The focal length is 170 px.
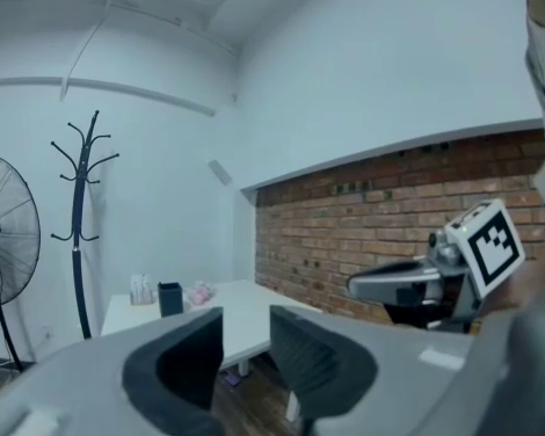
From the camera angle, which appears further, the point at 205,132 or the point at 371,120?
the point at 205,132

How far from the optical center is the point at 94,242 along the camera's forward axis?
0.737m

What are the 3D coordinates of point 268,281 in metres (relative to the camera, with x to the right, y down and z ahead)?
(-0.022, 0.463, 1.245)

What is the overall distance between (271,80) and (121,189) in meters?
1.300

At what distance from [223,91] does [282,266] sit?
5.268 ft

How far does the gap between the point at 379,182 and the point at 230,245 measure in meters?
1.041

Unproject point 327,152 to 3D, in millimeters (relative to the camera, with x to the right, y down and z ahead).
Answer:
(262, -304, 795)

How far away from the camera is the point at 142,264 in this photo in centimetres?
93.7

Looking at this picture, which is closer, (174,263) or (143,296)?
(143,296)

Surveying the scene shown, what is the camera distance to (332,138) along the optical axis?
0.778 meters

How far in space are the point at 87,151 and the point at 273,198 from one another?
1206 mm

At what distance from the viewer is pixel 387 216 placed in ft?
2.349

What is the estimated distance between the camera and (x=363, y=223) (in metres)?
0.796

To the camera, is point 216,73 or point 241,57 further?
point 241,57

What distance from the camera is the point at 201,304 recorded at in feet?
2.198

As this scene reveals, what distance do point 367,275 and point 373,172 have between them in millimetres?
722

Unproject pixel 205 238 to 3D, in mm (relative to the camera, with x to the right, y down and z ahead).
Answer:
(-512, 158, 1278)

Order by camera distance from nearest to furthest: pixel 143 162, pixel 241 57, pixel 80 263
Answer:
1. pixel 80 263
2. pixel 143 162
3. pixel 241 57

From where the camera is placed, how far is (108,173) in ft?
2.655

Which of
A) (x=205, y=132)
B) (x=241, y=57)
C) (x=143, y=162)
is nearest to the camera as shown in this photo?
(x=143, y=162)

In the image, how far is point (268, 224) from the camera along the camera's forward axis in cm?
129.1

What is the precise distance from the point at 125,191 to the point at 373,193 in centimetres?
141.5

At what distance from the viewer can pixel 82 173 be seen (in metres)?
0.570
